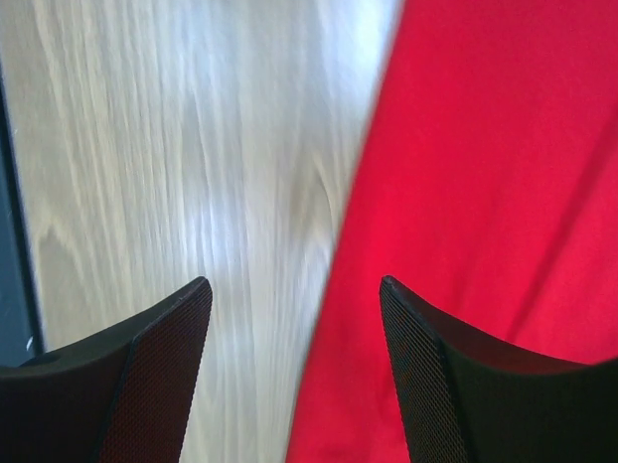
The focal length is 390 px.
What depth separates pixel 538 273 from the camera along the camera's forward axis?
0.24 metres

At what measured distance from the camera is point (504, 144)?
228 millimetres

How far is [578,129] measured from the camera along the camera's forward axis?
22.6cm

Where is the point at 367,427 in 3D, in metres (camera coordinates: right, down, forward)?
(0.041, 0.137, 0.270)

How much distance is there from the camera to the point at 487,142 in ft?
0.75

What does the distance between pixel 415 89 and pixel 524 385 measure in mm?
203

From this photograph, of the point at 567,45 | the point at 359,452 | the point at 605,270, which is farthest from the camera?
the point at 359,452

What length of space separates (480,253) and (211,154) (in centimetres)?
17.7

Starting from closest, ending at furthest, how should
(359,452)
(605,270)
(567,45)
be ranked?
(567,45) < (605,270) < (359,452)

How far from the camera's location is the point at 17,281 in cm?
25.3

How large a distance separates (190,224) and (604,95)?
25.5cm

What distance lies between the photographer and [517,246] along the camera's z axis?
9.54 inches

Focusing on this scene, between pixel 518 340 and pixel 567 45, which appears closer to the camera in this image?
pixel 567 45

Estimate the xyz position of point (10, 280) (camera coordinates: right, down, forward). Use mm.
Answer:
(-196, 32, 253)

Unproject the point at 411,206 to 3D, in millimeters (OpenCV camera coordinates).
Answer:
(63, -15, 238)

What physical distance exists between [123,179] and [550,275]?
0.27 m

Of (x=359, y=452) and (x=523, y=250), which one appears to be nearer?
(x=523, y=250)

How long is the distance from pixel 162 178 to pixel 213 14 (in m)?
0.10

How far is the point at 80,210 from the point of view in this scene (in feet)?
0.80

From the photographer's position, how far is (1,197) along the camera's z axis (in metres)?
0.24

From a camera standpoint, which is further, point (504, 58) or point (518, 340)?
point (518, 340)

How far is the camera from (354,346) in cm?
26.0

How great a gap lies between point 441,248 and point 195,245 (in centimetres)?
15.5
